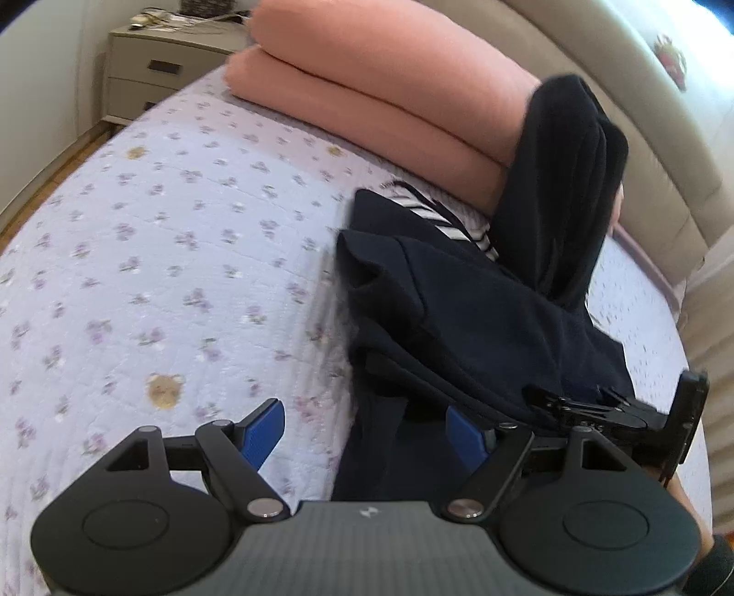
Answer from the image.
<question>Find the pink blanket and give the pixel. Answer "missing" if you can't see it.</question>
<answer>column 369, row 88</answer>
<question>i need the depth for pixel column 387, row 228
Measure in inches. Number only.</question>
<answer>12.1</answer>
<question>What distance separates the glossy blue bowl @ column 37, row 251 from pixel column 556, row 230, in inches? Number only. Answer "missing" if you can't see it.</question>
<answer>missing</answer>
<question>I want to know how far pixel column 421, row 104 is from the camera. Measure in inches. Number only.</question>
<answer>13.6</answer>
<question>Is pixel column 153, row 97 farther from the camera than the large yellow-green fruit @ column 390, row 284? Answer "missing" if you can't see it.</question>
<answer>missing</answer>
